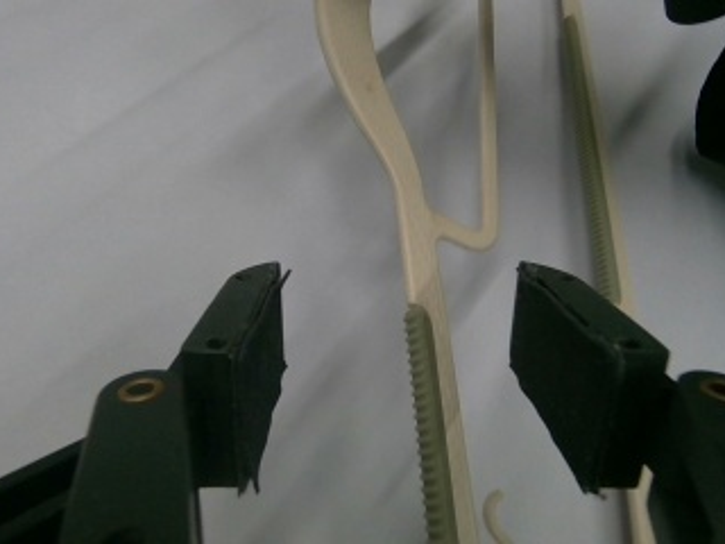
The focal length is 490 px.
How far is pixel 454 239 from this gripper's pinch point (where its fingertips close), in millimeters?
62

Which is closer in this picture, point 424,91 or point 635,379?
point 635,379

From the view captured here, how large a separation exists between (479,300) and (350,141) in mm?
78

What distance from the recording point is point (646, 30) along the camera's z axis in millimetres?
243

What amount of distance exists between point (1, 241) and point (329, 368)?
11.5cm

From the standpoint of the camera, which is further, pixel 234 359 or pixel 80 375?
pixel 80 375

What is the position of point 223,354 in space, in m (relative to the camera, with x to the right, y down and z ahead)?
(-0.019, 0.011, 0.067)

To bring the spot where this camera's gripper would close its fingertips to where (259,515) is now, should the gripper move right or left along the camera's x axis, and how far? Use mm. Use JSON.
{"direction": "left", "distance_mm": 33}

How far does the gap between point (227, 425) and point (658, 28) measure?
280mm

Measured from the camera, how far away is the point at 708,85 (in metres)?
0.195

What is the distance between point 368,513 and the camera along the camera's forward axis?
130mm

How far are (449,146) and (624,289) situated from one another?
82 mm

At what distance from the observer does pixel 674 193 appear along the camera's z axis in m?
0.196

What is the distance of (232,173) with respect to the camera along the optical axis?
178 mm

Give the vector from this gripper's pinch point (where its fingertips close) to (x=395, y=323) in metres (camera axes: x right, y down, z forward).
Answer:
(0.004, 0.009, 0.044)

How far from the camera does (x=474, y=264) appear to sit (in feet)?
0.561

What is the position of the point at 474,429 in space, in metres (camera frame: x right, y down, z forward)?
(0.033, 0.046, 0.145)

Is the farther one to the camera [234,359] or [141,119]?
[141,119]

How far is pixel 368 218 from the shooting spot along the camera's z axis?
175mm

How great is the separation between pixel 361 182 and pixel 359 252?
0.030 m

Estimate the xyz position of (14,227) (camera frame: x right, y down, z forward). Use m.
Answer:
(-0.115, -0.015, 0.158)

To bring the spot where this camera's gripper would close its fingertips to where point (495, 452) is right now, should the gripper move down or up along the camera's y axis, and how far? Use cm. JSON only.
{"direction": "down", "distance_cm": 4.4}

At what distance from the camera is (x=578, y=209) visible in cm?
18.6

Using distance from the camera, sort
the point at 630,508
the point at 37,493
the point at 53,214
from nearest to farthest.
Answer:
1. the point at 37,493
2. the point at 630,508
3. the point at 53,214

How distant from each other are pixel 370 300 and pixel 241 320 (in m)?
0.087

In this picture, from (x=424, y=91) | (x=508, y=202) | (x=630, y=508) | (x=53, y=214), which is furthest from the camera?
(x=424, y=91)

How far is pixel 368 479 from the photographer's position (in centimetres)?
13.4
